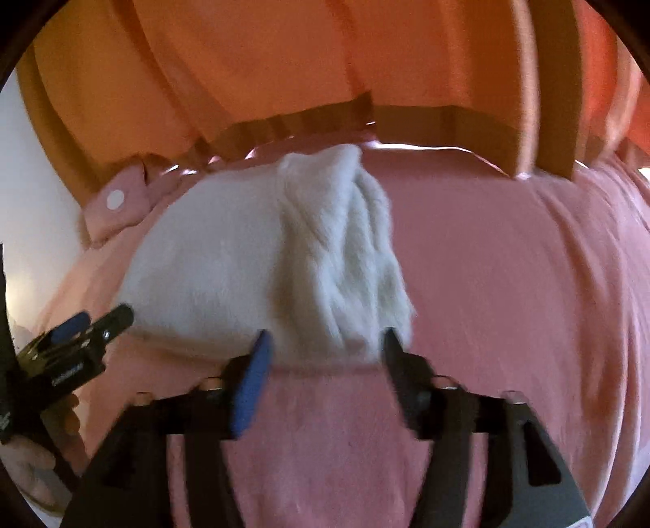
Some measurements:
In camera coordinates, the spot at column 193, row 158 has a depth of 415 mm.
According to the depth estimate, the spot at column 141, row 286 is 160 mm from the camera.
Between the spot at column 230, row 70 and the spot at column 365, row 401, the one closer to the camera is the spot at column 365, row 401.
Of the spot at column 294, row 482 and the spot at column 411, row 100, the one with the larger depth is the spot at column 411, row 100.
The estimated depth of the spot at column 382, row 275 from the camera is 155 mm.
